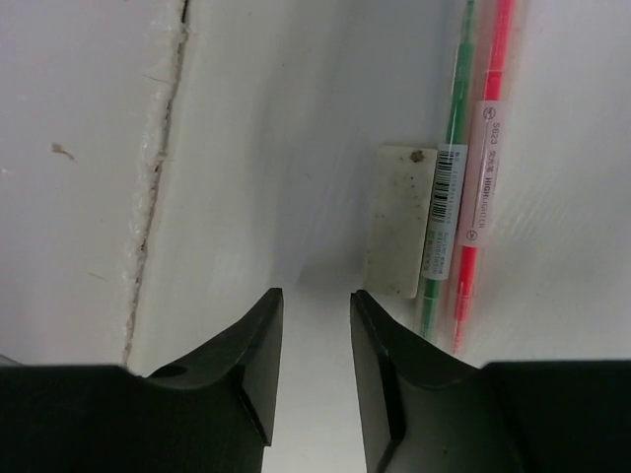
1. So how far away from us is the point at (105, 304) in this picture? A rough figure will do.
approx. 18 cm
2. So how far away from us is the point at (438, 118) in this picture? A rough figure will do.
approx. 13 cm
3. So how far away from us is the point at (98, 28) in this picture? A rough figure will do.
approx. 14 cm
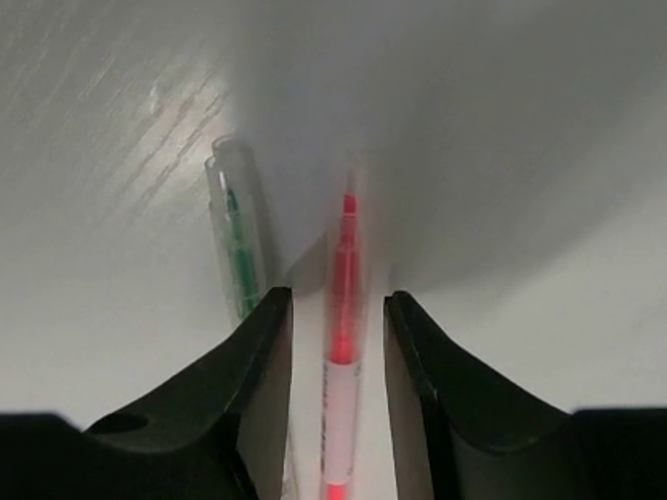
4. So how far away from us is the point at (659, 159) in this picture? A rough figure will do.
approx. 13 cm
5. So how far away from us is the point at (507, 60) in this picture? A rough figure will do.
approx. 12 cm
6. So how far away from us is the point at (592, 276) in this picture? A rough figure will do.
approx. 15 cm
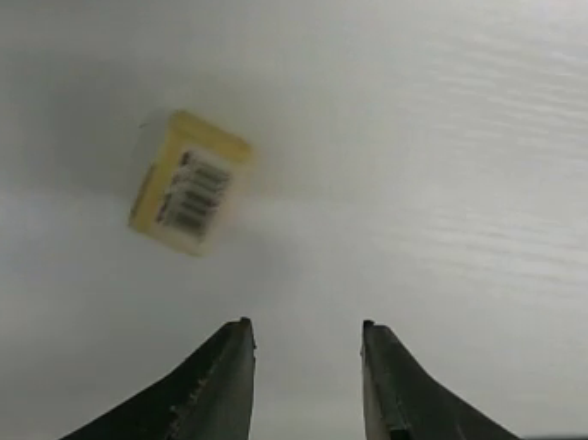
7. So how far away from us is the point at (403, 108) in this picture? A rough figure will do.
approx. 18 cm
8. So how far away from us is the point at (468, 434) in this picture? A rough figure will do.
approx. 8 cm
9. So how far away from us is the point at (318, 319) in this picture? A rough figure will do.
approx. 20 cm
